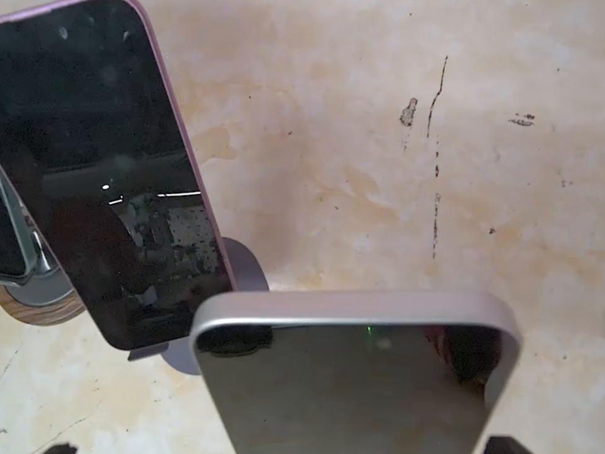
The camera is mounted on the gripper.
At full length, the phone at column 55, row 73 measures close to 15 cm.
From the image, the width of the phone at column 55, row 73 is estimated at 7 cm.
